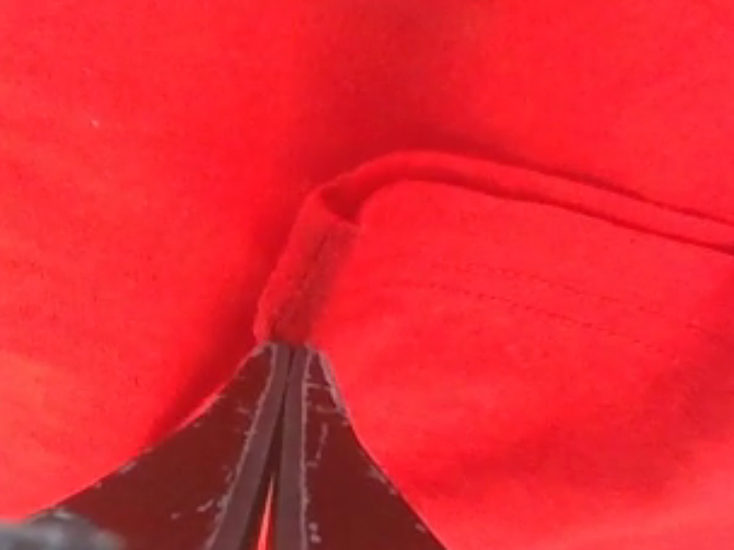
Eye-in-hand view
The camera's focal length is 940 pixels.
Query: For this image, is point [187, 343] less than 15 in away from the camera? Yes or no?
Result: yes
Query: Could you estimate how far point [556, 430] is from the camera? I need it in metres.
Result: 0.190 m
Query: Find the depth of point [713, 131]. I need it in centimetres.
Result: 15.4 cm
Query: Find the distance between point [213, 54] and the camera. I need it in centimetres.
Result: 16.1 cm
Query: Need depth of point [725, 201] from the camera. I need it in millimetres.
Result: 160 mm
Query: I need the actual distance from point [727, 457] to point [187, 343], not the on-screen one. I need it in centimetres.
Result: 10.7 cm
